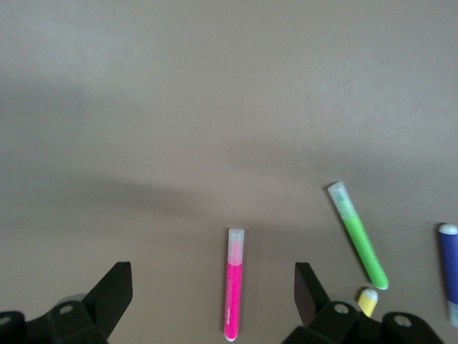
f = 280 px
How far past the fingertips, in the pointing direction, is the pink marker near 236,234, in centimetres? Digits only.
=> 11.5
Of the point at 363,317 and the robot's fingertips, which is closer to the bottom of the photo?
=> the point at 363,317
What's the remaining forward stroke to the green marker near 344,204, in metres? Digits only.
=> 0.111
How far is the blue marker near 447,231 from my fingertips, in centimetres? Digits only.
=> 26.4
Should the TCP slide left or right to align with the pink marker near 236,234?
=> right
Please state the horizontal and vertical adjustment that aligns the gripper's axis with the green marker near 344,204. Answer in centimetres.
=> right: 12.2 and up: 2.4
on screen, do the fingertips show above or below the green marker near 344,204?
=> below
